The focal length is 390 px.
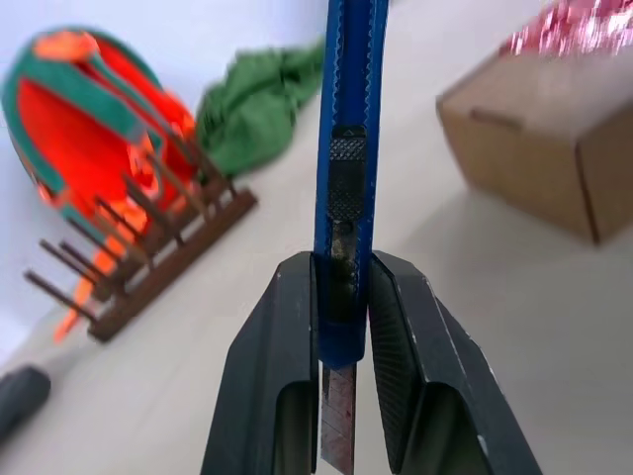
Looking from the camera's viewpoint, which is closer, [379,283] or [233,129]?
[379,283]

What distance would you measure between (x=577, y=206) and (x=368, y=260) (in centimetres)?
11.7

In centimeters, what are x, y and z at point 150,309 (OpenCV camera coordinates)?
(-16.6, 7.1, 39.3)

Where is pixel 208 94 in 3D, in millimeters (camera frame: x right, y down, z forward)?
(-146, -197, 528)

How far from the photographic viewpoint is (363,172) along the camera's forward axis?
85mm

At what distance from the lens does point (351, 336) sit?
9.2cm

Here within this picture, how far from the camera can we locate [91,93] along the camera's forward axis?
42.6cm

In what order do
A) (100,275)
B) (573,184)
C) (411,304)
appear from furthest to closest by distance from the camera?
(100,275), (573,184), (411,304)

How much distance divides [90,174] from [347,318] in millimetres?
467

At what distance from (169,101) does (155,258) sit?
8.68 inches

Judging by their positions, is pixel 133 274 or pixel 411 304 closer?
pixel 411 304

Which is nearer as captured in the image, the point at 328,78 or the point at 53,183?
the point at 328,78

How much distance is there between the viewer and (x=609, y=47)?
0.16 m

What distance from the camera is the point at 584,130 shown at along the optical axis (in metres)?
0.14

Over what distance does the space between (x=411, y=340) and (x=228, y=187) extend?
368mm

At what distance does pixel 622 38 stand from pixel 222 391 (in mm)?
204

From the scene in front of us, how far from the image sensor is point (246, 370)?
6.2 cm

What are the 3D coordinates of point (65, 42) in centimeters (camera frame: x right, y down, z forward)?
(-26.7, -21.1, 41.2)

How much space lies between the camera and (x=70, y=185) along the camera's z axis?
0.45m

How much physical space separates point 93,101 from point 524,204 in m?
0.45

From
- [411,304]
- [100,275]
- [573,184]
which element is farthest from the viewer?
[100,275]

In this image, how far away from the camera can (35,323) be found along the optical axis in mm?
537

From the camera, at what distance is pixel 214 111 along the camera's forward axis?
19.91 inches
